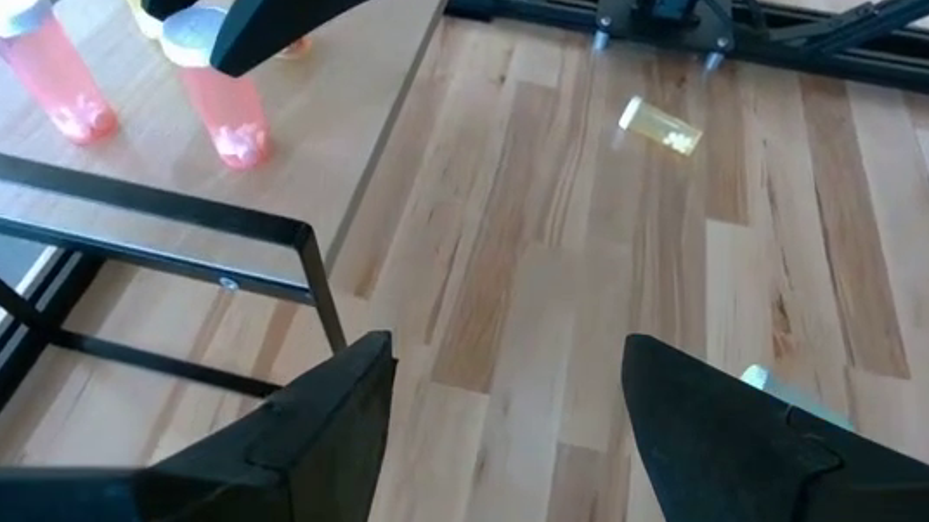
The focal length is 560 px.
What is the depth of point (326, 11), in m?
0.198
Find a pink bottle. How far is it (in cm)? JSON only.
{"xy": [4, 6], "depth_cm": 19.7}
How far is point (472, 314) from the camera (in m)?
0.370
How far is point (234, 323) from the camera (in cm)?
35.9
